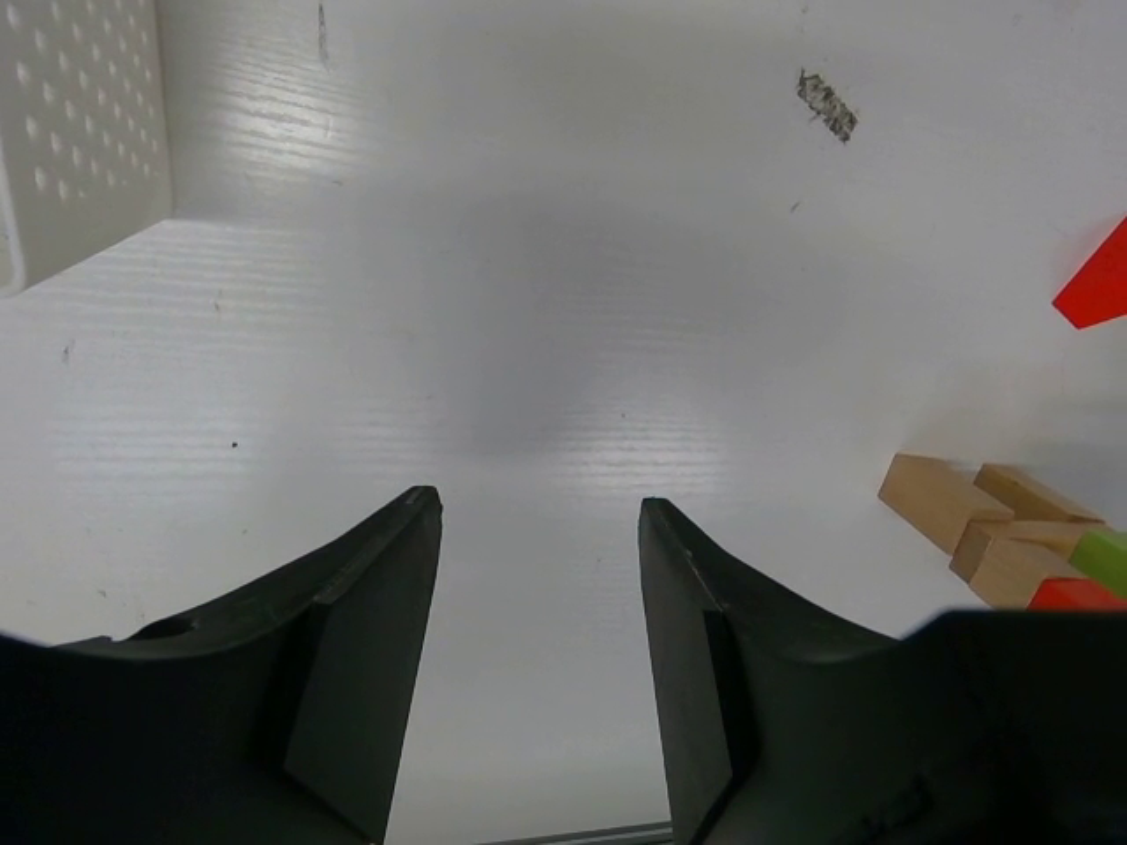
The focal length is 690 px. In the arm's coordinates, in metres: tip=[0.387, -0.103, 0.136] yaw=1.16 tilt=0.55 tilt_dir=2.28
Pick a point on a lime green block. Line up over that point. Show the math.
Lime green block: at (1101, 553)
Where the gripper would land: (467, 351)
Error right in the picture ≈ 0.246 m
Error up in the picture ≈ -0.082 m
Picture right, in the arm's axes = (cos(yaw), sin(yaw)) = (cos(1.16), sin(1.16)) = (0.399, 0.917)
Picture up, in the arm's axes = (-sin(yaw), cos(yaw)) = (-0.917, 0.399)
Move = error right × picture right + error up × picture up = 0.246 × (0.399, 0.917) + (-0.082) × (-0.917, 0.399) = (0.173, 0.193) m
New position = tip + move = (0.387, -0.103) + (0.173, 0.193) = (0.560, 0.090) m
Length of the move = √(0.173² + 0.193²) = 0.259 m
Lined up already (within 0.02 m)? 0.259 ≥ 0.02, so no
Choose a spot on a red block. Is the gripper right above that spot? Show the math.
Red block: at (1062, 594)
Where the gripper would land: (467, 351)
Error right in the picture ≈ 0.200 m
Error up in the picture ≈ -0.078 m
Picture right, in the arm's axes = (cos(yaw), sin(yaw)) = (cos(1.16), sin(1.16)) = (0.399, 0.917)
Picture up, in the arm's axes = (-sin(yaw), cos(yaw)) = (-0.917, 0.399)
Move = error right × picture right + error up × picture up = 0.200 × (0.399, 0.917) + (-0.078) × (-0.917, 0.399) = (0.151, 0.152) m
New position = tip + move = (0.387, -0.103) + (0.151, 0.152) = (0.538, 0.049) m
Length of the move = √(0.151² + 0.152²) = 0.214 m
Lined up (within 0.02 m)? 0.214 ≥ 0.02, so no
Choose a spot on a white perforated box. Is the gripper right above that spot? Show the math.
White perforated box: at (83, 136)
Where the gripper would land: (467, 351)
Error right in the picture ≈ -0.089 m
Error up in the picture ≈ 0.075 m
Picture right, in the arm's axes = (cos(yaw), sin(yaw)) = (cos(1.16), sin(1.16)) = (0.399, 0.917)
Picture up, in the arm's axes = (-sin(yaw), cos(yaw)) = (-0.917, 0.399)
Move = error right × picture right + error up × picture up = -0.089 × (0.399, 0.917) + 0.075 × (-0.917, 0.399) = (-0.104, -0.052) m
New position = tip + move = (0.387, -0.103) + (-0.104, -0.052) = (0.283, -0.155) m
Length of the move = √((-0.104)² + (-0.052)²) = 0.116 m
Lined up (within 0.02 m)? 0.116 ≥ 0.02, so no
